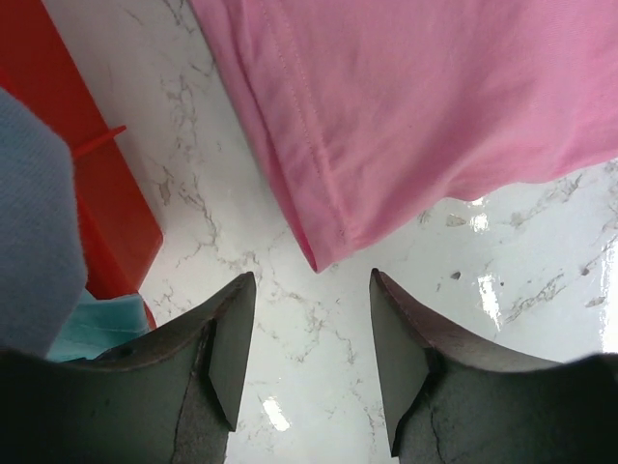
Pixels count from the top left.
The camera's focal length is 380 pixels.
**Does point [79, 215] appear deeper in the image than point [483, 101]? Write 1 for yes and 0 for no.**
0

**Point [352, 220] is less than 10 cm from camera, true? Write 1 for yes and 0 for no.**
0

**Between point [489, 111] and point [187, 69], how far is it (centimetres)? Tell me briefly.**
About 12.6 cm.

**How far away from the viewer does point [489, 111] sit (centimetres)? Answer in a sentence.**
I'd estimate 15.5 cm.

**the depth at point [187, 69] (centimetres)? Answer in a sentence.**
I'd say 15.6 cm.

**Tell me the distance from the viewpoint to point [364, 137]. Measure in centimetres. Tell me briefly.**
16.9 cm.

**i need the depth for point [175, 161]
Measure in centimetres. Tell me briefly.**
17.4 cm.

